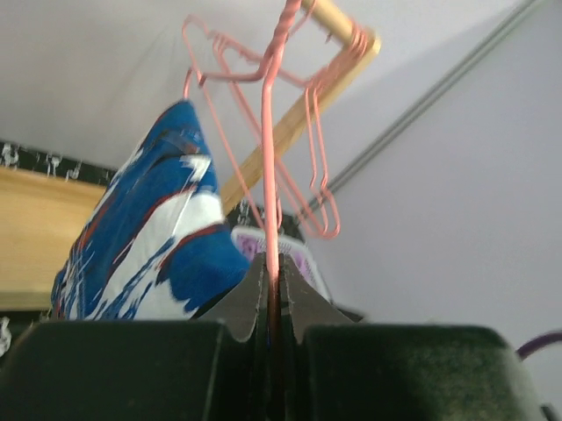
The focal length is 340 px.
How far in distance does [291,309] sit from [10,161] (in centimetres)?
77.7

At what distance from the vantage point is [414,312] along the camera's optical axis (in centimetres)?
91.6

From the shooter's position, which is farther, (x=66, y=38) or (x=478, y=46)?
(x=478, y=46)

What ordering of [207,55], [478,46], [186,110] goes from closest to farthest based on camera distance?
[186,110]
[207,55]
[478,46]

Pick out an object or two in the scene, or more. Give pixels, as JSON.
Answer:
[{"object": "pink wire", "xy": [270, 176]}]

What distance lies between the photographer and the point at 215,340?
33 millimetres

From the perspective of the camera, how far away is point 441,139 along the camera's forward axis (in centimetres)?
95.3

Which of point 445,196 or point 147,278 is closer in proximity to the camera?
point 147,278

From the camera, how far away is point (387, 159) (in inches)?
41.64

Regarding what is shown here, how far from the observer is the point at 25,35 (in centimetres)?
54.0

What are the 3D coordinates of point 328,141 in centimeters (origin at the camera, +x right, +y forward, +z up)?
(13.7, 101.1, 21.3)

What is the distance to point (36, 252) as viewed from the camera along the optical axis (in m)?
0.565

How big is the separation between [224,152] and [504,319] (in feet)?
2.576

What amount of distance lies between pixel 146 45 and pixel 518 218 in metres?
0.881

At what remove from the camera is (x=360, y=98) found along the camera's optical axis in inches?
36.03

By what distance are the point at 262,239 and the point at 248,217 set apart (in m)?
0.223

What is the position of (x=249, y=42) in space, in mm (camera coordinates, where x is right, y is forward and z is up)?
(-65, 677, 341)

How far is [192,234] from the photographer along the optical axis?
20.3 centimetres
